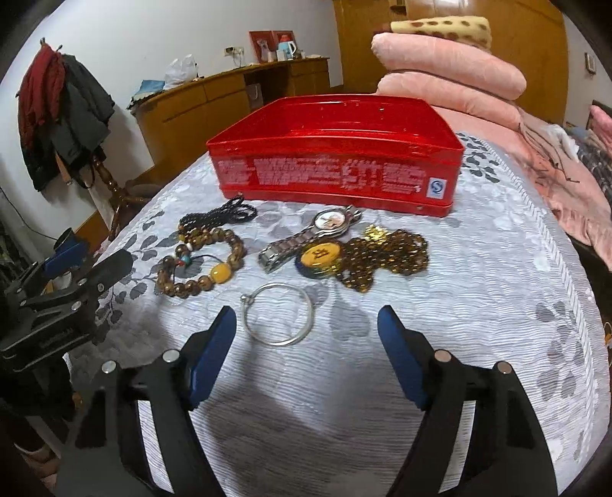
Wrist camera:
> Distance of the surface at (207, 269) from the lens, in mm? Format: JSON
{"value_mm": 178}
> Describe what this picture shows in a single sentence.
A gripper reaches over a table with a patterned cloth, where some bracelets, a watch and other small accessories lie in front of a red container, with a bed and a desk behind.
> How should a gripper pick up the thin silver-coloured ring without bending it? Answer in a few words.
Pinch its rim gently.
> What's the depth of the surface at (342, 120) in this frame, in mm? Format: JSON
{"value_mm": 349}
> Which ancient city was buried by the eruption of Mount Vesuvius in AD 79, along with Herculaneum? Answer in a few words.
Pompeii
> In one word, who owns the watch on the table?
Unknown
